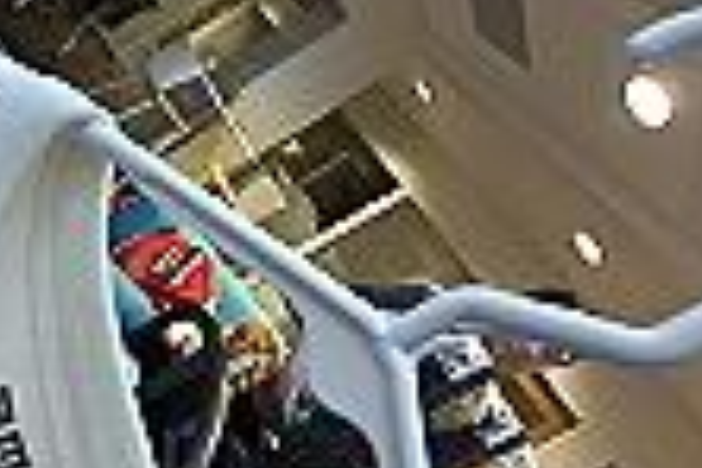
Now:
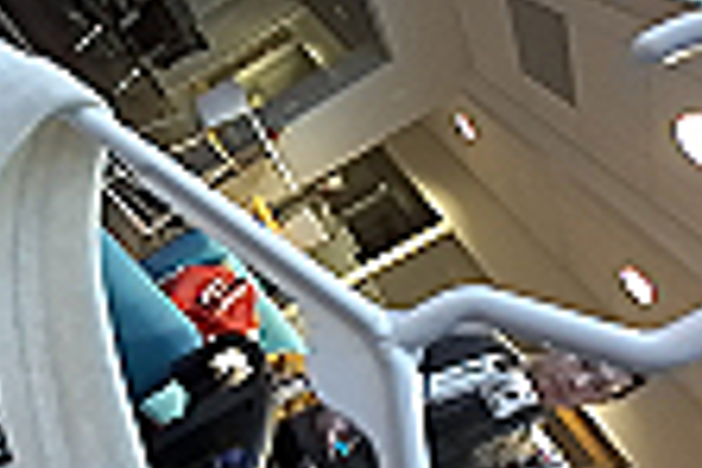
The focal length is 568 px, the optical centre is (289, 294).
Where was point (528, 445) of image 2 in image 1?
[483, 407]
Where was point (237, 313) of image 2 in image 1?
[193, 282]
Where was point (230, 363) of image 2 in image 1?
[186, 332]
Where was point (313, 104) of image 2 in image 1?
[268, 66]
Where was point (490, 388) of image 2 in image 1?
[445, 353]
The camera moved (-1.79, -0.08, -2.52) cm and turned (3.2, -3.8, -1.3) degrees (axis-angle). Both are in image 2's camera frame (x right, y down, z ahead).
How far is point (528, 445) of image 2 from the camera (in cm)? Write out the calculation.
Match in image 1: (483, 407)
Lens distortion: small
Without the rotation = (483, 407) rotated by (-3.2, 3.8, 1.3) degrees = (526, 449)
Parallax in y = 449 - 445 = 4 px, too small to triangulate
Depth ≈ 131.9 cm
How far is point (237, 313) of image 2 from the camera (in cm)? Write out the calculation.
Match in image 1: (193, 282)
Lens distortion: small
Without the rotation = (193, 282) rotated by (-3.2, 3.8, 1.3) degrees = (231, 312)
Parallax in x = 231 - 237 = -6 px, too small to triangulate
Depth ≈ 201.8 cm
